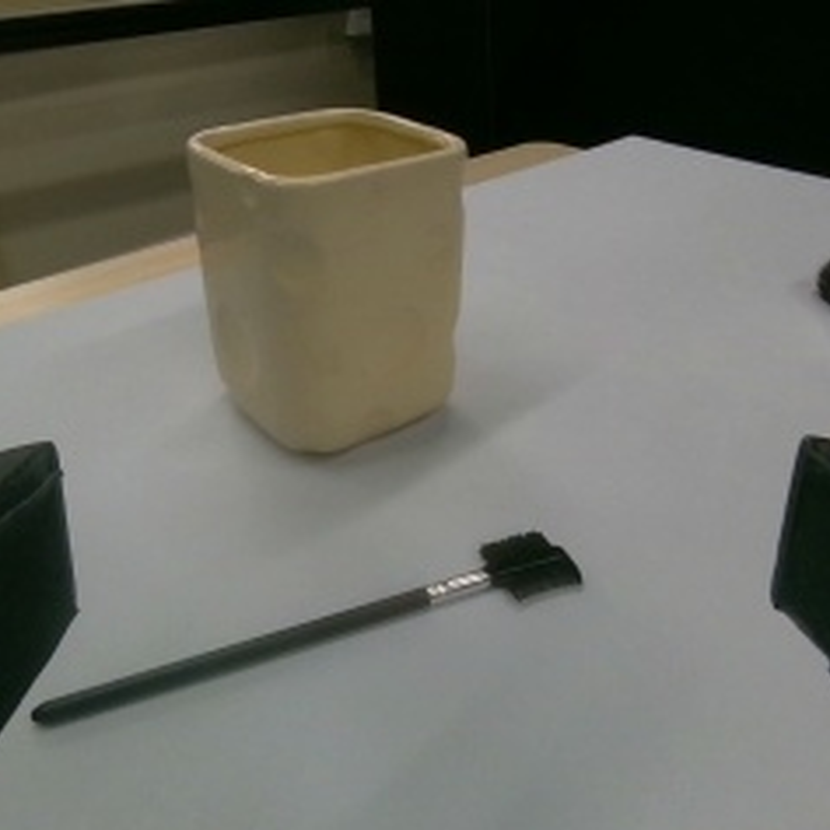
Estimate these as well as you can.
The width of the cup is 9cm.
The span of the cup along its longest direction is 13cm.
The depth at the small brush at pixel (530, 569) is 24cm.
The camera sees the cup at a depth of 23cm.
